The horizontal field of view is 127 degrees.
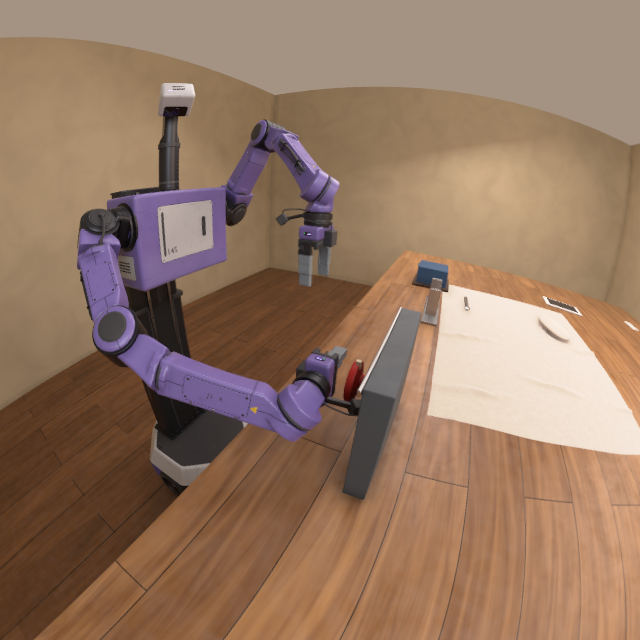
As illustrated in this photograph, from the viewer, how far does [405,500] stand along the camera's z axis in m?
0.450

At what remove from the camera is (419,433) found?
60.9cm

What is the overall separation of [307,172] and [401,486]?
2.258ft

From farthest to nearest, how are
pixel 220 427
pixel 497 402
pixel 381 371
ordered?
pixel 220 427
pixel 497 402
pixel 381 371

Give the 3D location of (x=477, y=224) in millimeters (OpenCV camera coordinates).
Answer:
(1814, -1100, 2860)

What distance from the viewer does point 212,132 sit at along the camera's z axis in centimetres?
248.9

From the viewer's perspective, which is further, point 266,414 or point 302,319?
point 302,319

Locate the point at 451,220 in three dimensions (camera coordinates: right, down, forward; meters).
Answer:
(1.527, -1.155, 2.977)

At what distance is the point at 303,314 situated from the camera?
2816 mm

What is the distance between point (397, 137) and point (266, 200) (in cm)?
195.3

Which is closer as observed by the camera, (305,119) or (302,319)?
(302,319)

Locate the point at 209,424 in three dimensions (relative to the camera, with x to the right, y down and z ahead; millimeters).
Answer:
(-486, 460, 1150)

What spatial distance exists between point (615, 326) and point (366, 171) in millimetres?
3051

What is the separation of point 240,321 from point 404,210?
2255 mm

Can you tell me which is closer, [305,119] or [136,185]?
[136,185]

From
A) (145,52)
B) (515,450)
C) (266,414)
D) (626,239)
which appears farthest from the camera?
(626,239)

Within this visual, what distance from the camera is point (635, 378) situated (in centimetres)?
73.9

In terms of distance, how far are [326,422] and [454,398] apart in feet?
1.204

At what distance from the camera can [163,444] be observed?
3.302 feet

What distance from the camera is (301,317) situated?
108.38 inches

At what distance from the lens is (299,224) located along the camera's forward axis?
380.2 centimetres

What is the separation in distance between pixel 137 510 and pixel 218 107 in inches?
138.33

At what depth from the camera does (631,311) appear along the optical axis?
1.778 m
